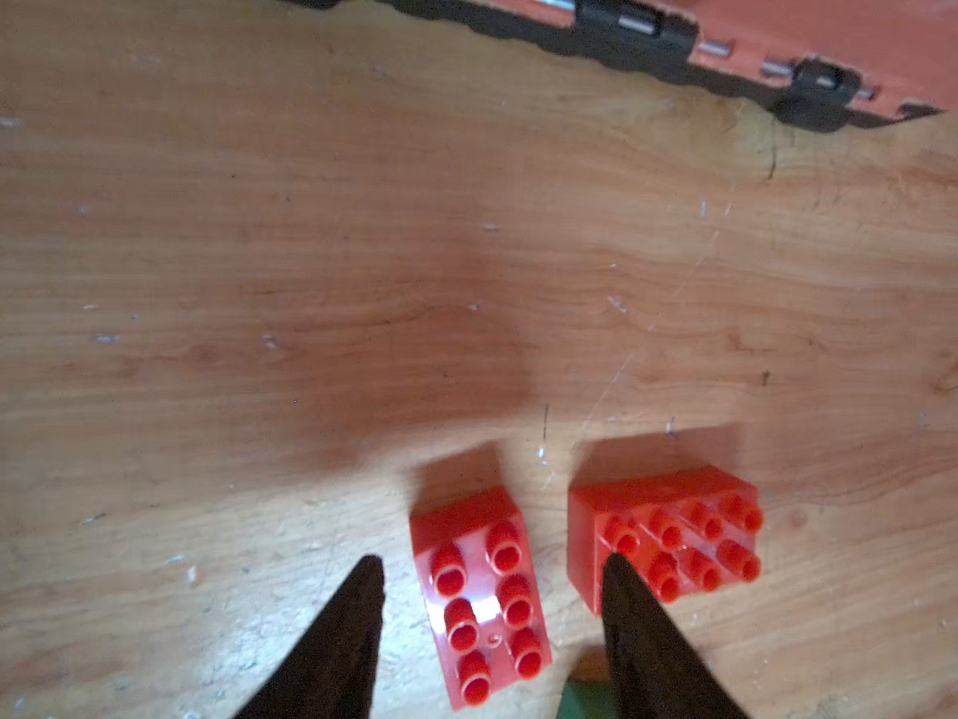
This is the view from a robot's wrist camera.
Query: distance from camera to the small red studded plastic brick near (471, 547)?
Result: 4.5 in
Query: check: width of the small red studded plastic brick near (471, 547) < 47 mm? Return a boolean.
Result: true
